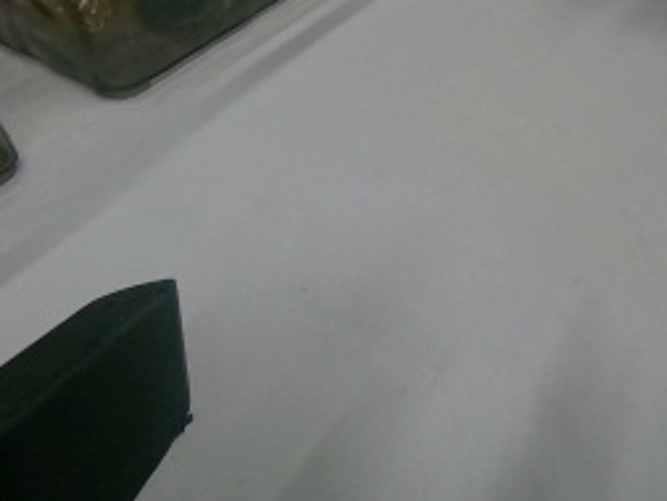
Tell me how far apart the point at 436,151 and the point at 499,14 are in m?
0.11

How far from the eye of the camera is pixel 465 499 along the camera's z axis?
4.78 inches

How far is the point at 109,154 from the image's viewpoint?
0.634 ft

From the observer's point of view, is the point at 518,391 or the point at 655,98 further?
the point at 655,98

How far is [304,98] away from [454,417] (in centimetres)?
13.1

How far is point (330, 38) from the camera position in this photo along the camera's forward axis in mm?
241

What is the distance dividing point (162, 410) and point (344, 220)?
0.10 m

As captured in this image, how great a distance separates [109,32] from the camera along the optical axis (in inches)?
7.63

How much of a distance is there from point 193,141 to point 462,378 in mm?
119

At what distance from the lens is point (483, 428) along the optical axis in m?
0.13

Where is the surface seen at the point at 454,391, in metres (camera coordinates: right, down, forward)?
(0.030, 0.035, 0.138)

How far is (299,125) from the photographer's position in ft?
0.67

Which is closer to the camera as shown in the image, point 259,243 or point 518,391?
point 518,391

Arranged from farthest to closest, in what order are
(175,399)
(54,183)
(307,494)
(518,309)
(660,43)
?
(660,43) > (54,183) > (518,309) > (307,494) > (175,399)

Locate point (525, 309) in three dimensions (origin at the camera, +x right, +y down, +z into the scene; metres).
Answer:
(0.054, 0.017, 0.154)

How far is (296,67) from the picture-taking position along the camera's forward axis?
8.90 inches

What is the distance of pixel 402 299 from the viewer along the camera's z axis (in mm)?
156

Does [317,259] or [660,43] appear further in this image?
[660,43]

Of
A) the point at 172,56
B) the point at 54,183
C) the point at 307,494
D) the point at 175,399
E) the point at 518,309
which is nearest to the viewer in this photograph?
the point at 175,399

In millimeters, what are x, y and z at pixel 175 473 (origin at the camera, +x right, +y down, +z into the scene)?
(-34, 48, 127)

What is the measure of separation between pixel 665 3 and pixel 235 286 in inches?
10.37

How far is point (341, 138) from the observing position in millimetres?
200
